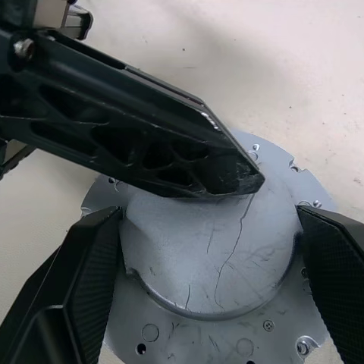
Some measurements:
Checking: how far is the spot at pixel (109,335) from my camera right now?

The spot at pixel (109,335) is at a depth of 3.2 inches.

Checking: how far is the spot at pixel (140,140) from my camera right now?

The spot at pixel (140,140) is at a depth of 2.9 inches.

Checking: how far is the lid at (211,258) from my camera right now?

The lid at (211,258) is at a depth of 3.5 inches.

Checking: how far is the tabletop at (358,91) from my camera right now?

The tabletop at (358,91) is at a depth of 6.8 inches.

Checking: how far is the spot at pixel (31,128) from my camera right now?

The spot at pixel (31,128) is at a depth of 2.8 inches.

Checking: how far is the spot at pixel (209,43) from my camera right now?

The spot at pixel (209,43) is at a depth of 7.3 inches.

